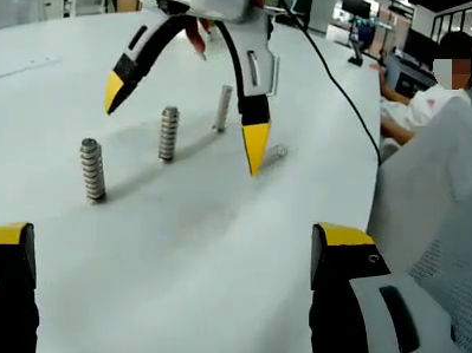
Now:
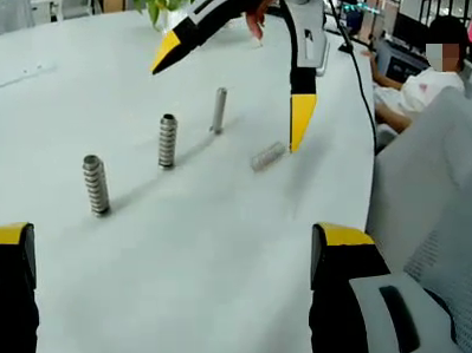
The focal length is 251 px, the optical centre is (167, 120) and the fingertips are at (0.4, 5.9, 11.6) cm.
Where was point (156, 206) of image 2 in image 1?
[154, 197]
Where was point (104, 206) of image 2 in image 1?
[100, 192]
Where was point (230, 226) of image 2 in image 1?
[226, 223]
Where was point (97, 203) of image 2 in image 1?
[93, 189]
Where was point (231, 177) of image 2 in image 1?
[231, 175]
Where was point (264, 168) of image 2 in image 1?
[265, 168]
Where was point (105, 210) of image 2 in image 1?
[101, 197]
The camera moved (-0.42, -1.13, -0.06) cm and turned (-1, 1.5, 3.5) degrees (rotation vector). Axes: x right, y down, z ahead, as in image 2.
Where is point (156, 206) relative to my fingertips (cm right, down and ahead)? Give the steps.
Same point in image 1: (154, 197)
Lens distortion: small
Corrected for the turn = (154, 197) rotated by (1, -1.5, -3.5) degrees = (152, 193)
Shift in y = 193 - 206 = -13 px
Pixels from centre = 193 - 120 = 73 px
Depth = (focal length × move down - pixels from centre × move ahead) / shift = (251 × (-1.13) - 73 × (-0.06)) / (-13) = (-283.63 - (-4.38)) / (-13) = -279.25 / (-13) = 21.5 cm
Right of the camera ≈ -0.9 cm
Down from the camera ≈ 7.7 cm
From the fingertips = (right, down, depth) - fingertips = (-0.9, 7.7, 21.5) - (0.4, 5.9, 11.6) = (-1.3, 1.8, 9.9) cm
Would the fingertips close on that exact spot? no
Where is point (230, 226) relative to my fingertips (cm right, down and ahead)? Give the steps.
Same point in image 1: (226, 223)
Lens distortion: too large to triangulate
Depth ≈ 18.9 cm
Right of the camera ≈ 5.2 cm
Down from the camera ≈ 8.7 cm
From the fingertips = (right, down, depth) - fingertips = (5.2, 8.7, 18.9) - (0.4, 5.9, 11.6) = (4.8, 2.8, 7.3) cm
Would the fingertips close on that exact spot? no
